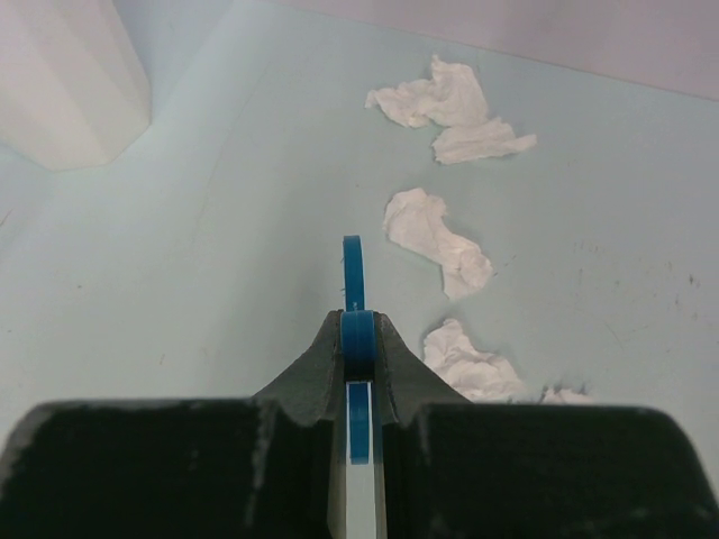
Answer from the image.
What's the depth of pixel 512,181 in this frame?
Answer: 463 mm.
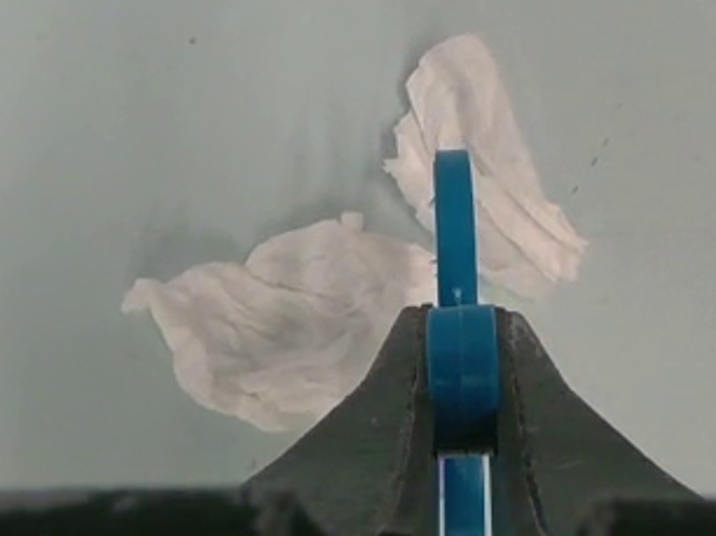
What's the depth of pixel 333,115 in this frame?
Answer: 370 mm.
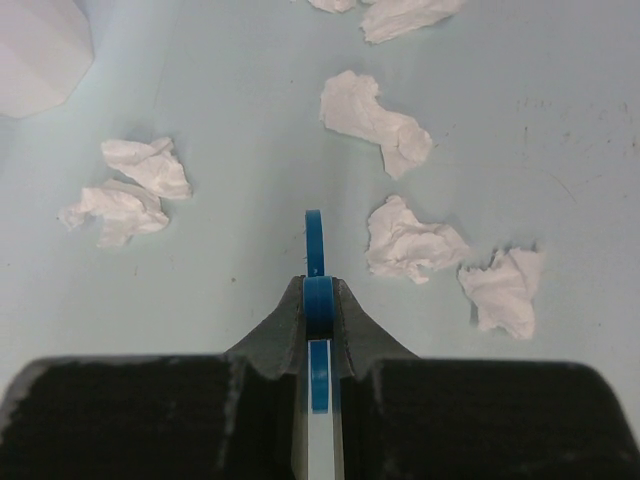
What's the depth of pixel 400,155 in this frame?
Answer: 373 mm.
